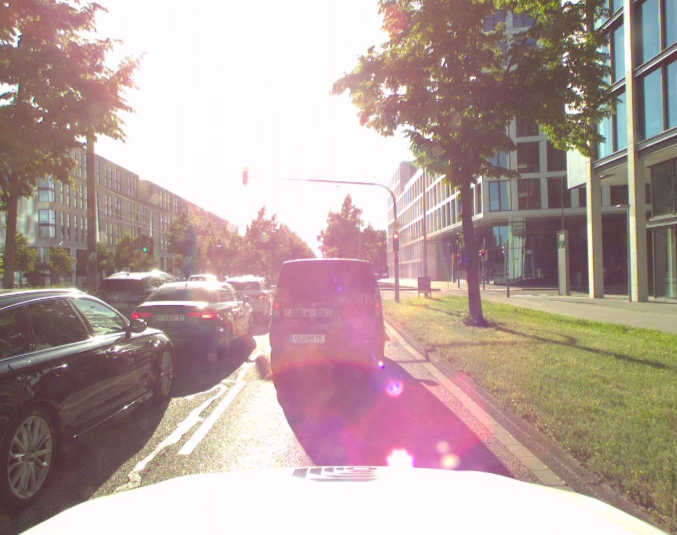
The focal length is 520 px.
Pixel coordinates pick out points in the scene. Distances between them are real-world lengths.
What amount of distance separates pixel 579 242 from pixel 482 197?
37.7 ft

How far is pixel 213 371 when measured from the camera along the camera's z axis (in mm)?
8240

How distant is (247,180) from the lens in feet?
76.7

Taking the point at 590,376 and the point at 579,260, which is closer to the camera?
the point at 590,376

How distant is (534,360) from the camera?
8046mm

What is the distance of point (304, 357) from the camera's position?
7539mm

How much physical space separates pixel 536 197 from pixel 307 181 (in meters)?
32.3

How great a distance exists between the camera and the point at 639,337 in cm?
1199

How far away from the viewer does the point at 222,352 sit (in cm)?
962

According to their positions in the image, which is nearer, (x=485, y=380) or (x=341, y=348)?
(x=485, y=380)

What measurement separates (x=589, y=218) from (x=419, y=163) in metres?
18.1

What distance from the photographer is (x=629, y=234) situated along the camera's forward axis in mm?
24961

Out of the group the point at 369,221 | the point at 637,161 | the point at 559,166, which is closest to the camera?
the point at 637,161

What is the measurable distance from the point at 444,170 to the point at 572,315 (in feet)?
27.7

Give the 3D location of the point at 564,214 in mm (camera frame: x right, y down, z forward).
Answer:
(20832, -4792, 48169)

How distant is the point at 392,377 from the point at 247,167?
17395 mm

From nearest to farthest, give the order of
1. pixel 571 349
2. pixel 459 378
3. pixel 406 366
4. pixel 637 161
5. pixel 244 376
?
1. pixel 459 378
2. pixel 244 376
3. pixel 406 366
4. pixel 571 349
5. pixel 637 161

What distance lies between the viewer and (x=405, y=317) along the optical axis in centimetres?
1563

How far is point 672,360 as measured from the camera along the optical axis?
804 centimetres

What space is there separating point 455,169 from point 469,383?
7.82 m

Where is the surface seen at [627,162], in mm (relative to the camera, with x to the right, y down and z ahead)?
(14314, -5093, 25885)

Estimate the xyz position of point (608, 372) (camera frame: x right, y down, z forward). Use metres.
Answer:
(3.73, 1.43, 7.20)

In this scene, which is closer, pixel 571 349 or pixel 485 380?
pixel 485 380
